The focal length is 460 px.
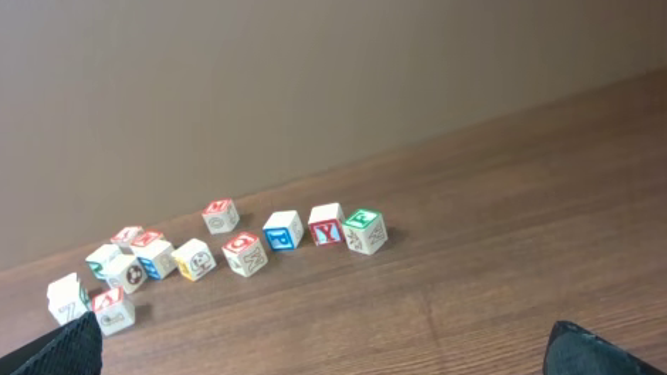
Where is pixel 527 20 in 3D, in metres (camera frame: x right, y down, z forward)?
(0.242, -0.208, 0.572)

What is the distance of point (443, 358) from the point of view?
12.42 inches

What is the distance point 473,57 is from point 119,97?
1.473 ft

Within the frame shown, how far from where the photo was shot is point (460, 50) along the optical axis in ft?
1.903

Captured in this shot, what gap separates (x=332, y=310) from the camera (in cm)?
38.6

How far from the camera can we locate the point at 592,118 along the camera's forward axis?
550 millimetres

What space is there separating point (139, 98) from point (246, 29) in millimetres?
161

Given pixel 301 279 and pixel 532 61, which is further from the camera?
pixel 532 61

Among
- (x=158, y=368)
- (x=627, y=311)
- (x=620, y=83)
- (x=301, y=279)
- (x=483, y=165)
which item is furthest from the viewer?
(x=620, y=83)

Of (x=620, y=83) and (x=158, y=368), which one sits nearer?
(x=158, y=368)

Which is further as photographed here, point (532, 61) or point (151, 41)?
point (532, 61)

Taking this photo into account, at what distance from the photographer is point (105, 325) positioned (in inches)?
17.29

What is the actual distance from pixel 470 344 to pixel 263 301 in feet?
0.616

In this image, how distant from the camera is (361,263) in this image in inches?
17.01

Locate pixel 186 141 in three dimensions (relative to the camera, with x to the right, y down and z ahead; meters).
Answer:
(-0.192, -0.061, 0.598)

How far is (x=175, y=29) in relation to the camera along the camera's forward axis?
1.762 ft

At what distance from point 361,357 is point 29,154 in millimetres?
512

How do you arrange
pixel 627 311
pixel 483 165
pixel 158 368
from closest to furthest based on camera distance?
pixel 627 311 < pixel 158 368 < pixel 483 165

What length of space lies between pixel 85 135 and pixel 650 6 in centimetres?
73.8

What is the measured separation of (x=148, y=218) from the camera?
641 mm

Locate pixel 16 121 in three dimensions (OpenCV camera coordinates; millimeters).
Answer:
(-400, -83, 566)

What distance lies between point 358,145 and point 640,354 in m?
0.406

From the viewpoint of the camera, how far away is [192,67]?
55.8cm
